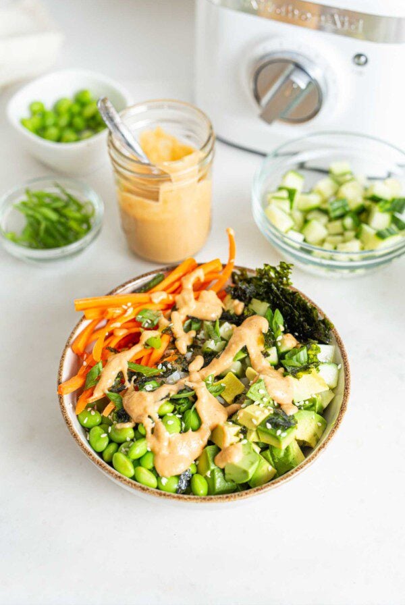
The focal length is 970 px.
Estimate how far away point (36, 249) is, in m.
0.70
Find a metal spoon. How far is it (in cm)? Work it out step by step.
Position in the image: (120, 129)
Endpoints: (98, 99), (149, 165)
Apparent span = sqrt((149 - 98)^2 + (165 - 99)^2) = 83 px
Actual span ≈ 5.5 cm
Distance from the camera = focal length * actual span / apparent span = 970 * 5.5 / 83 = 64.3 cm
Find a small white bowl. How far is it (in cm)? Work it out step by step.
Position in the image: (48, 95)
Endpoints: (48, 165), (82, 69)
Apparent span = sqrt((82 - 48)^2 + (165 - 69)^2) = 102 px
Actual span ≈ 7.9 cm
Distance from the camera = focal length * actual span / apparent span = 970 * 7.9 / 102 = 75.1 cm
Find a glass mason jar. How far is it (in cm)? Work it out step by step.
Position in the image: (166, 186)
Endpoints: (163, 261), (167, 100)
Apparent span = sqrt((167 - 163)^2 + (261 - 100)^2) = 161 px
Actual span ≈ 11.1 cm
Distance from the camera = focal length * actual span / apparent span = 970 * 11.1 / 161 = 66.9 cm
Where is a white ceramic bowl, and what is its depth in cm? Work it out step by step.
Position in the image: (181, 498)
Endpoints: (61, 407), (335, 431)
Apparent span = sqrt((335 - 61)^2 + (431 - 407)^2) = 275 px
Actual span ≈ 16.0 cm
Distance from the camera = focal length * actual span / apparent span = 970 * 16.0 / 275 = 56.4 cm
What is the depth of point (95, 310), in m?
0.62
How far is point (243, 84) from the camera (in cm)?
71.1
